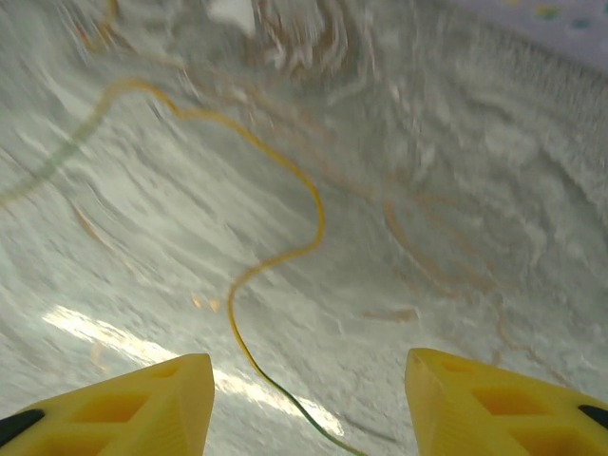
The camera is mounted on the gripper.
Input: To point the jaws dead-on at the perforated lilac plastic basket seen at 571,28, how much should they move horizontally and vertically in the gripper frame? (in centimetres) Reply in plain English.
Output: Move the gripper 11.6 cm to the right and 8.3 cm up.
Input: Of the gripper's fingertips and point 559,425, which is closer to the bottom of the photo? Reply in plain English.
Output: Point 559,425 is nearer the bottom of the photo than the gripper's fingertips.
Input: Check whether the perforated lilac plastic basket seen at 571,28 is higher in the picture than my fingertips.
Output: Yes.
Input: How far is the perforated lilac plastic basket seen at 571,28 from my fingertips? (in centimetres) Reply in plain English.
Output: About 18.2 cm straight-line.
